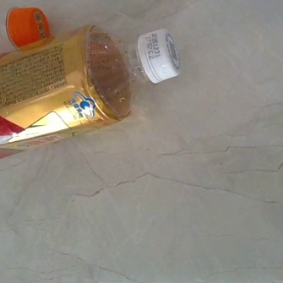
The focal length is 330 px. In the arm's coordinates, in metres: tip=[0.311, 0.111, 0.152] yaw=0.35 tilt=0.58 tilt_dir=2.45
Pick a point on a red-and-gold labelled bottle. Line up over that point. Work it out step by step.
Red-and-gold labelled bottle: pixel (26, 101)
Spot straight below the gripper: (222, 176)
Offset right in the image ≈ -0.107 m
Offset up in the image ≈ 0.050 m
Image right, in the arm's axes = (cos(yaw), sin(yaw)) = (cos(0.35), sin(0.35)) = (0.939, 0.343)
Image up, in the arm's axes = (-sin(yaw), cos(yaw)) = (-0.343, 0.939)
Move = offset right · image right + offset up · image up = -0.107 · (0.939, 0.343) + 0.050 · (-0.343, 0.939) = (-0.118, 0.010) m
Goal = tip + move = (0.311, 0.111) + (-0.118, 0.010) = (0.193, 0.121) m
Distance to move = √((-0.118)² + 0.010²) = 0.118 m
Lined up before moving (within 0.02 m)? 0.118 ≥ 0.02, so no
